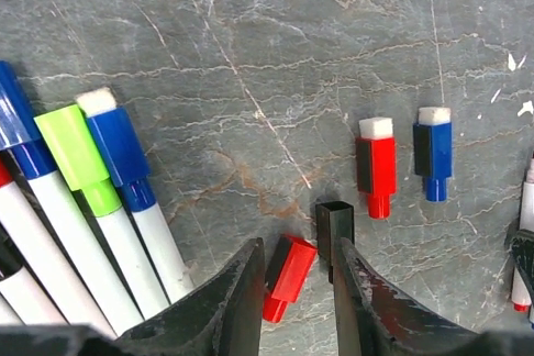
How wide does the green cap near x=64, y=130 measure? Around 1.2cm
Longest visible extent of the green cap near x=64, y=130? Around 3.4cm
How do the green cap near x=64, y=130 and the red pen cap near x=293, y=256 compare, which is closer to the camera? The green cap
